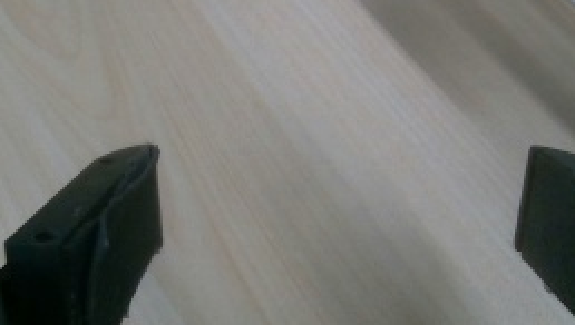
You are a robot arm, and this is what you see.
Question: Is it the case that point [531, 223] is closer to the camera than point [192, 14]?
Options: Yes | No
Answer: Yes

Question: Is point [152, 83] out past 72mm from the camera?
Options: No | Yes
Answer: Yes

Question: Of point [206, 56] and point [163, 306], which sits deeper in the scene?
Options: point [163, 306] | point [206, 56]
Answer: point [206, 56]

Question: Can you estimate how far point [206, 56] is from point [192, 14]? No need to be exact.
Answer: 19mm

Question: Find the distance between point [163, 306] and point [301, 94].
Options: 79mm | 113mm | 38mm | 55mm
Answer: 79mm

